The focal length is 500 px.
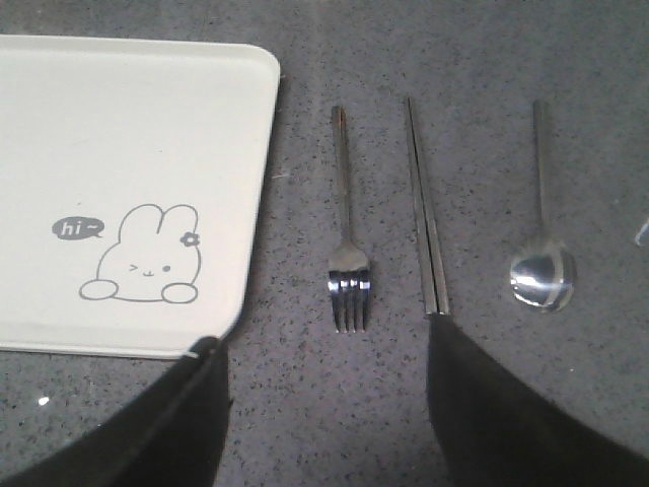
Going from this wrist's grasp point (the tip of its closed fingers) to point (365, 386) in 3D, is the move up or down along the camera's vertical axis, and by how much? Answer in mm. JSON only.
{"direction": "down", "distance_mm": 48}

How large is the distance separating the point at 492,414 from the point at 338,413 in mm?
183

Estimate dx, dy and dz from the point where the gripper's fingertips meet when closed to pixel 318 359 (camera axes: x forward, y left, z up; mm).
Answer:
(151, 4, -37)

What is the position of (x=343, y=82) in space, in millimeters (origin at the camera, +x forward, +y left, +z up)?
(402, -18, 120)

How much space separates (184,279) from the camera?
0.29 metres

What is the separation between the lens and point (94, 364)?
0.27 meters

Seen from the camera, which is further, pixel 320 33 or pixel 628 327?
pixel 320 33

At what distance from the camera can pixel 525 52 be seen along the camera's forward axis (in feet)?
1.39

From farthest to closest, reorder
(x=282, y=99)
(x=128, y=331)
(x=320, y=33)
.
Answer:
(x=320, y=33)
(x=282, y=99)
(x=128, y=331)

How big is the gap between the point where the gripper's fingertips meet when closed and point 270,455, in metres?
0.15

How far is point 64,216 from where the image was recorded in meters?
0.32

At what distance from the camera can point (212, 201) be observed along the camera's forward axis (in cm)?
32.8

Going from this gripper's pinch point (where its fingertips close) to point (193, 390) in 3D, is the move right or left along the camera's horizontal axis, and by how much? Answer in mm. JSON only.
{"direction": "left", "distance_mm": 26}

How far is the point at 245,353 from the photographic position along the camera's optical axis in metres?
0.27

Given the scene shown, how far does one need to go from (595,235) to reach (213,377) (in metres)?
0.29

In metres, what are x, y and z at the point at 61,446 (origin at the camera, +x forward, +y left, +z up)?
(0.242, 0.125, -0.104)

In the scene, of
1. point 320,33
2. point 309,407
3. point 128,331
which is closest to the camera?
point 309,407

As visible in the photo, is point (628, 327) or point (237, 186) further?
point (237, 186)

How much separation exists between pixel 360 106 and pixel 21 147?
24.6cm

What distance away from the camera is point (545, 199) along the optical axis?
1.077ft

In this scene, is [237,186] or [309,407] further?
[237,186]

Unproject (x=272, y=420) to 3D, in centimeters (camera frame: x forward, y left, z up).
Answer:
(24.9, 2.4, -9.4)

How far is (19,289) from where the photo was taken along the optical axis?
28.9cm

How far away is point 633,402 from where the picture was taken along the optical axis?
25.4 cm

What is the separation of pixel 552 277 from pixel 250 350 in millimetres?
180

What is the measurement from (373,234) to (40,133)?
25.2cm

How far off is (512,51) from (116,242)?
13.75 inches
